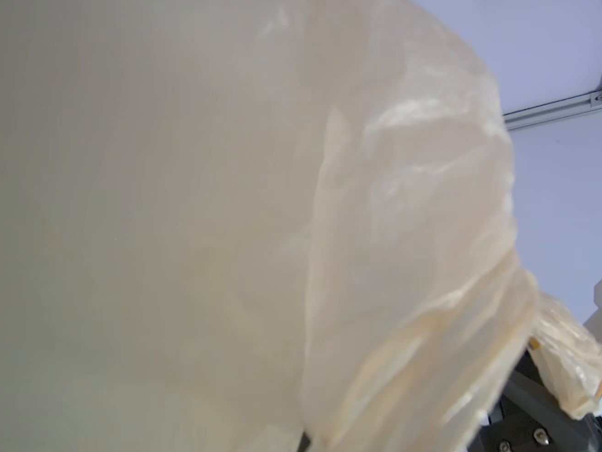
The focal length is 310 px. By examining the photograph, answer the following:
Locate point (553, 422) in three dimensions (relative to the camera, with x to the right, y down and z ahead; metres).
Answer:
(0.130, 0.095, 0.141)

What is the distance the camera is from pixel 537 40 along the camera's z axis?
1.489ft

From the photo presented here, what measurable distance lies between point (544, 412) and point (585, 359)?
0.034m

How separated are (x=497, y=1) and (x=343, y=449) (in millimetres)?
531

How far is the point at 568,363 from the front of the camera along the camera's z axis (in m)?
0.131

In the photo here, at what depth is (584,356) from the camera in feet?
0.432

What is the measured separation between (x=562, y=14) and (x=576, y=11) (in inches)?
0.63

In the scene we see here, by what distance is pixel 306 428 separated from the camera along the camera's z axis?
0.076 m

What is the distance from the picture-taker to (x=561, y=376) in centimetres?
13.9

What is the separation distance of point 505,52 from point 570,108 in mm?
247

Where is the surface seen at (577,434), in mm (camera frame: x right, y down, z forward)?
(139, 98, 136)

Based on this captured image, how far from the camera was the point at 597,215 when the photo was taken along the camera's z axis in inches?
22.04

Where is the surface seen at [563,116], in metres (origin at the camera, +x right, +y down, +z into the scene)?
(0.555, -0.215, 0.603)

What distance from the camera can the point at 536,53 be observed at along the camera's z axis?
1.585ft

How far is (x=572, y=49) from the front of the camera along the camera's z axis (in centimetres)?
46.6

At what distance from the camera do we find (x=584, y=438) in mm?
135
